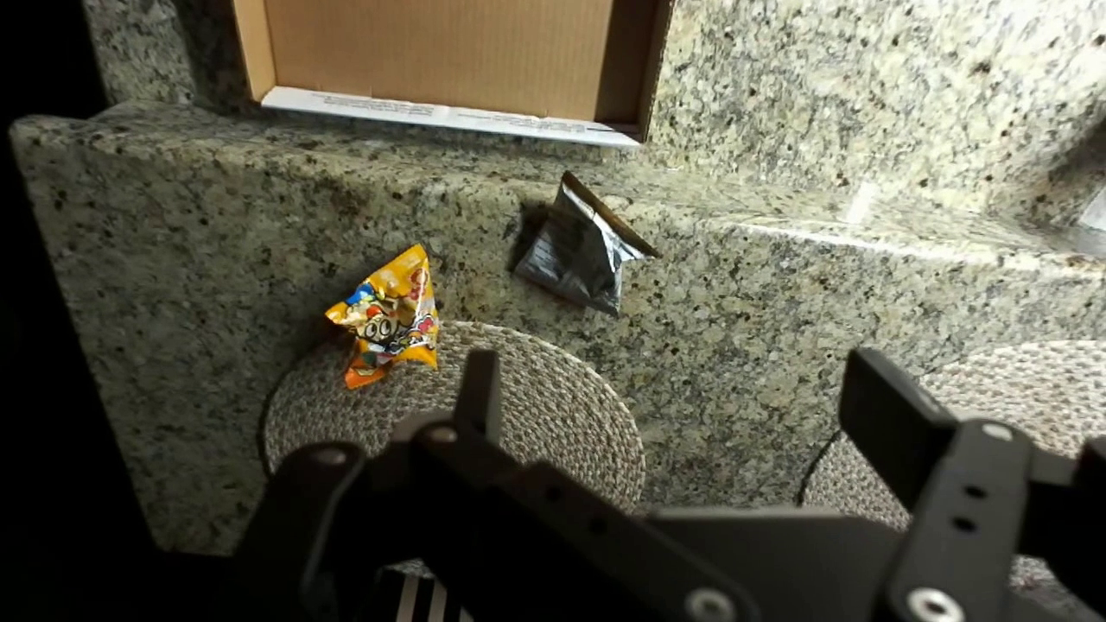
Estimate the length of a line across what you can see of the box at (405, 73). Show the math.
Actual span ≈ 33.2 cm
Edge pixels: (246, 73), (657, 73)
Span in the image = 657 − 246 = 411 px
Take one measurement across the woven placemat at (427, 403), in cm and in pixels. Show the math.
Actual span ≈ 33.7 cm
Edge pixels: (276, 387), (635, 426)
Span in the image = √((635 − 276)² + (426 − 387)²) = 361 px
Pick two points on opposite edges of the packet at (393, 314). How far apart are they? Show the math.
Actual span ≈ 7.0 cm
Edge pixels: (345, 326), (434, 304)
Span in the image = √((434 − 345)² + (326 − 304)²) = 92 px
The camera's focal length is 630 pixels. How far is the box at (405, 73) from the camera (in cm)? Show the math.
Distance from the camera = focal length × actual span / span in the image = 630 × 33.2 / 411 = 50.9 cm
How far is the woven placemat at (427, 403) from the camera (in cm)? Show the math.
Distance from the camera = focal length × actual span / span in the image = 630 × 33.7 / 361 = 58.8 cm
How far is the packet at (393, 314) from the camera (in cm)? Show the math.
Distance from the camera = focal length × actual span / span in the image = 630 × 7.0 / 92 = 47.9 cm
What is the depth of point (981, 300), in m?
0.53
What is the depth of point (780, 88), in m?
0.55
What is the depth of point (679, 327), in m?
0.55
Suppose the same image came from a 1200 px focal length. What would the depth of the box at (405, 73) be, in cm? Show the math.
Distance from the camera = focal length × actual span / span in the image = 1200 × 33.2 / 411 = 96.9 cm
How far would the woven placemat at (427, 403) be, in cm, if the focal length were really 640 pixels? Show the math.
Distance from the camera = focal length × actual span / span in the image = 640 × 33.7 / 361 = 59.7 cm
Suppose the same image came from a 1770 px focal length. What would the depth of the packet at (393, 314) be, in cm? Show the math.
Distance from the camera = focal length × actual span / span in the image = 1770 × 7.0 / 92 = 134.7 cm
